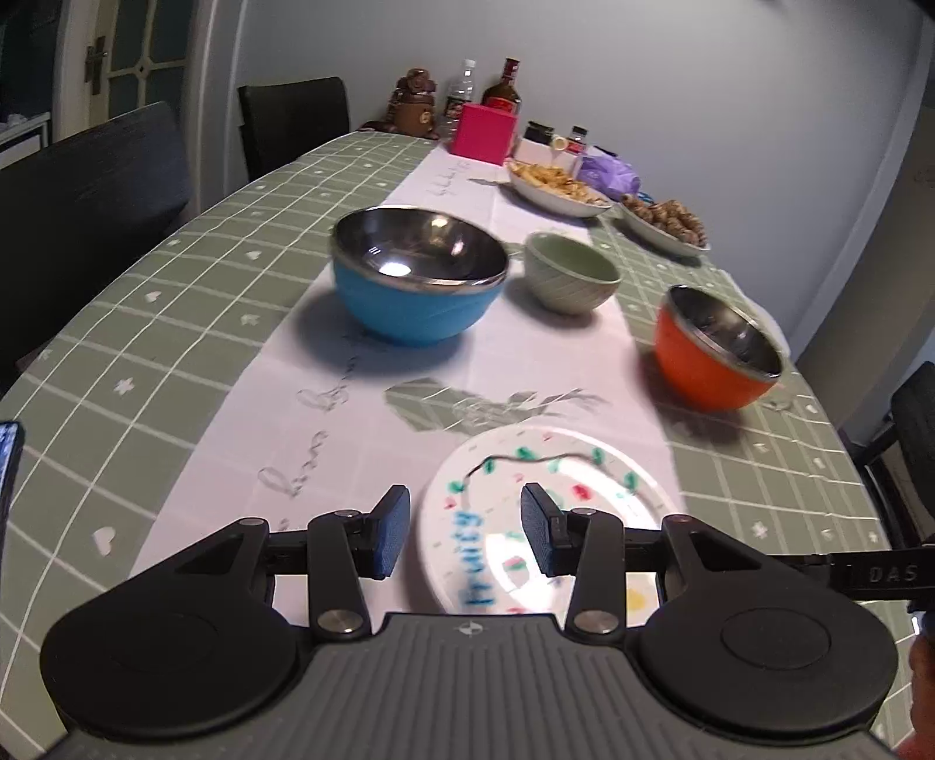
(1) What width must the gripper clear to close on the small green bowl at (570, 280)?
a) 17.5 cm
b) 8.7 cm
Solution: b
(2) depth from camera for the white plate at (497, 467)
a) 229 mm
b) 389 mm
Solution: a
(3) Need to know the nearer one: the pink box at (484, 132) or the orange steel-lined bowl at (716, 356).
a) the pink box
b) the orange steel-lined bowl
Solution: b
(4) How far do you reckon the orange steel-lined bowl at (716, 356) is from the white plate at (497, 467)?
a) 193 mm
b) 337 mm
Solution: a
